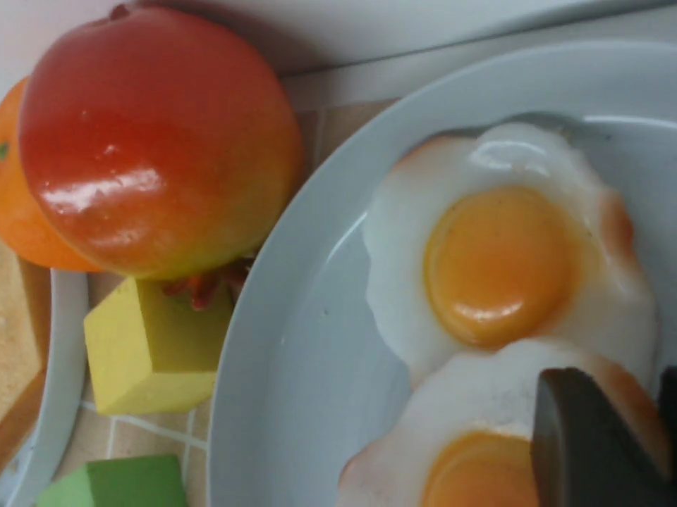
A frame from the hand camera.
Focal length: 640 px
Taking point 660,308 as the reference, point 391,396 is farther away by 4.3 centimeters.
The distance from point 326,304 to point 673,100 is 10.9 centimeters.
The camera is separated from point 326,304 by 19.6 centimeters.
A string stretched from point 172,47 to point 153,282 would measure 7.7 centimeters.
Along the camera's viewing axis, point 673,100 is 12.7 centimeters out.
